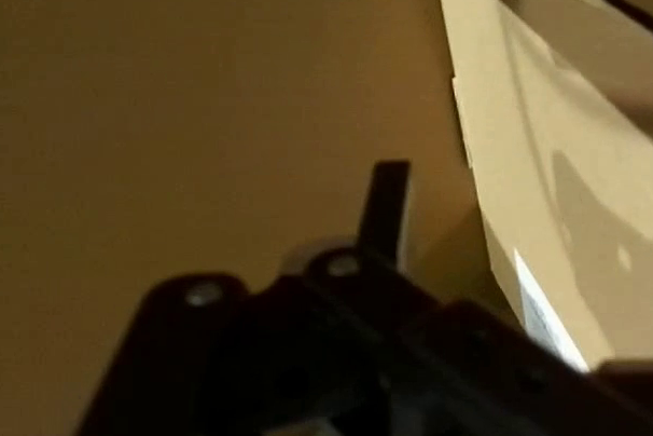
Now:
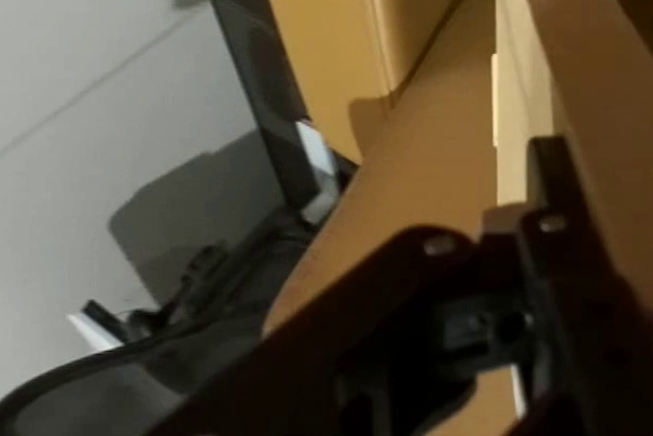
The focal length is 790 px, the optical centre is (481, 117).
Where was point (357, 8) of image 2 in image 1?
out of view
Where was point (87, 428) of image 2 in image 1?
out of view
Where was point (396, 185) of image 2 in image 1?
out of view
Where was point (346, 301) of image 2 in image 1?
on the gripper
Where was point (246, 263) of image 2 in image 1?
out of view
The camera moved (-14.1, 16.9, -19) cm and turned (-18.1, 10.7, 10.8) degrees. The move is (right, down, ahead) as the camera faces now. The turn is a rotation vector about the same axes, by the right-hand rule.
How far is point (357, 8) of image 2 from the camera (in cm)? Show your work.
In image 1: out of view, so can't triangulate
Depth by eye ≈ 44.7 cm
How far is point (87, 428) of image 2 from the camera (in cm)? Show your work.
In image 1: out of view, so can't triangulate
Depth by eye ≈ 136.9 cm
